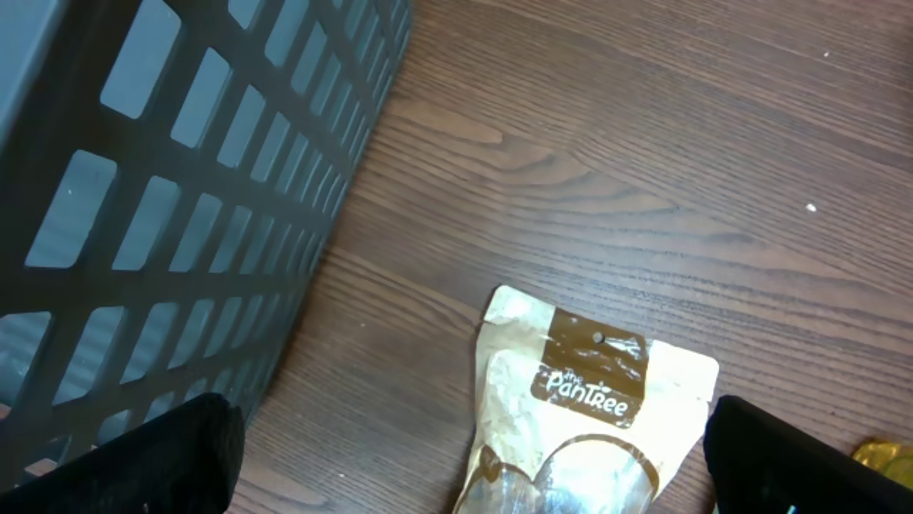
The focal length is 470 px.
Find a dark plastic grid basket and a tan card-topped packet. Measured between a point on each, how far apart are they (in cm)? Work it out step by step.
Dark plastic grid basket: pixel (191, 107), depth ~ 13.0 cm
Tan card-topped packet: pixel (594, 394), depth ~ 29.9 cm
Offset in the image plane ~ 20.9 cm
Depth offset = 29.9 - 13.0 = 16.9 cm
Distance = sqrt(offset in the image plane**2 + depth offset**2) = sqrt(20.9**2 + 16.9**2) = 26.9 cm
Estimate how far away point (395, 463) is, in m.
0.320
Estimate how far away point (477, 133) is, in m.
0.334
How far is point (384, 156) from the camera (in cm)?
33.6
